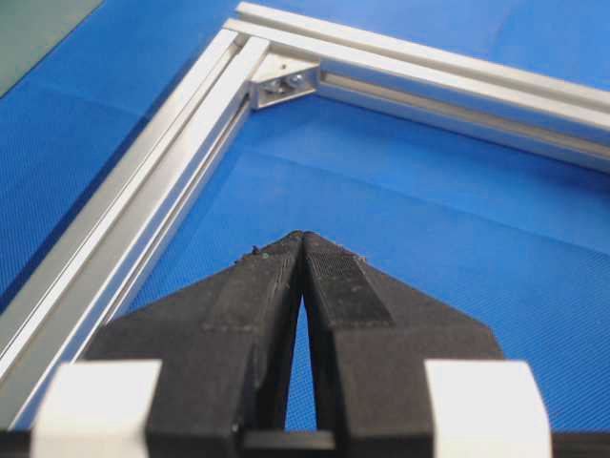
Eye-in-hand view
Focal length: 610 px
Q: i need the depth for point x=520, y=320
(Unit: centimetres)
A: Roughly 26.4 cm.
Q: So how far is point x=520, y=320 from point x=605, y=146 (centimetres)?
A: Roughly 11.6 cm.
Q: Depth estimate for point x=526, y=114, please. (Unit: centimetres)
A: Roughly 31.3 cm.
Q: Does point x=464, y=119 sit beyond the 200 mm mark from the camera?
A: Yes.
